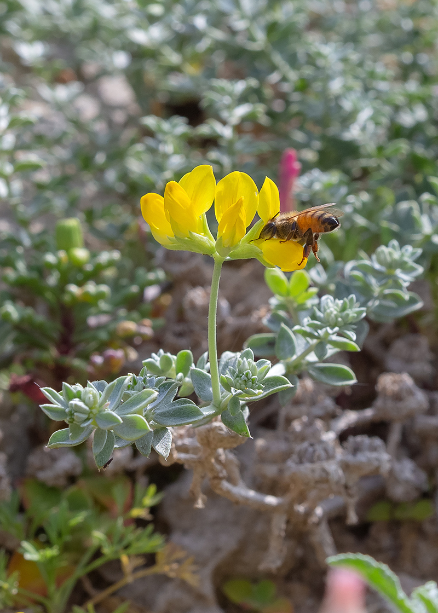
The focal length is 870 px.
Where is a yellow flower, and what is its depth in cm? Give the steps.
Pixel: (274, 245)
Edges: (264, 180), (288, 271)
Apparent size = √((288 − 264)² + (271 − 180)²) = 94 px
Real size ≈ 1.4 cm
Distance = focal length × real size / apparent size = 870 × 1.4 / 94 = 13.0 cm
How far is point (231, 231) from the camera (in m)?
0.12
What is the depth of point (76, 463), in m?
0.18
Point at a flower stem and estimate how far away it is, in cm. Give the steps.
Pixel: (213, 330)
Edges: (214, 405), (215, 255)
Apparent size = √((215 − 214)² + (405 − 255)²) = 150 px
Real size ≈ 2.2 cm
Distance = focal length × real size / apparent size = 870 × 2.2 / 150 = 12.8 cm
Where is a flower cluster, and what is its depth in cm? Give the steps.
Pixel: (229, 214)
Edges: (142, 198), (301, 247)
Apparent size = √((301 − 142)² + (247 − 198)²) = 166 px
Real size ≈ 2.5 cm
Distance = focal length × real size / apparent size = 870 × 2.5 / 166 = 13.1 cm
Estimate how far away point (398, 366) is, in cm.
18.7
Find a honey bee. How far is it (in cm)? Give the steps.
Pixel: (303, 226)
Edges: (259, 236), (342, 214)
Apparent size = √((342 − 259)² + (236 − 214)²) = 86 px
Real size ≈ 1.3 cm
Distance = focal length × real size / apparent size = 870 × 1.3 / 86 = 13.2 cm
